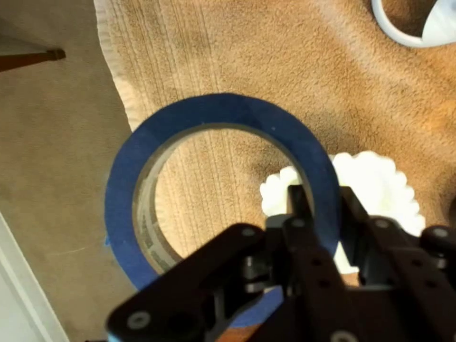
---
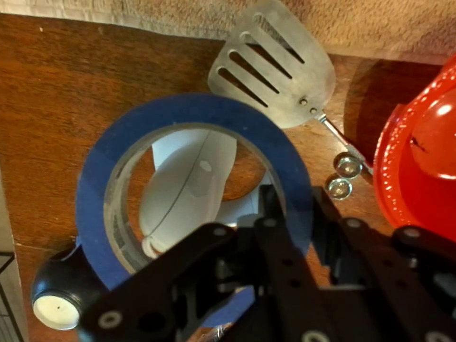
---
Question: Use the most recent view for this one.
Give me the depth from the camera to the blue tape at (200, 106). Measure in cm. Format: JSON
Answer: {"answer_cm": 14.8}

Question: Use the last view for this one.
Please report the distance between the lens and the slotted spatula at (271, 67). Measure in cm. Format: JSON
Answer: {"answer_cm": 22.7}

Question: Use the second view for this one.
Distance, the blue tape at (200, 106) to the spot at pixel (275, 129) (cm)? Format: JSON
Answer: {"answer_cm": 3.4}

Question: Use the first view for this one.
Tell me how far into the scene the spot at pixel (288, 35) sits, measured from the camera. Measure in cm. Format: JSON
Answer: {"answer_cm": 32.7}

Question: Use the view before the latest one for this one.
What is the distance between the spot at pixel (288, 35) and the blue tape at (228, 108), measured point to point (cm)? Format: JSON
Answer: {"answer_cm": 21.3}

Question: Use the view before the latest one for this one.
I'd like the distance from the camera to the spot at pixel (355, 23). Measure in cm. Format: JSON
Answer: {"answer_cm": 30.6}

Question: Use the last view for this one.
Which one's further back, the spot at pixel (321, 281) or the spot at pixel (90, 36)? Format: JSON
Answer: {"answer": "spot at pixel (321, 281)"}

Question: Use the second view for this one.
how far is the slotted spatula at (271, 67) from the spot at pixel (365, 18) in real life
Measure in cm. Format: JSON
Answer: {"answer_cm": 6.6}

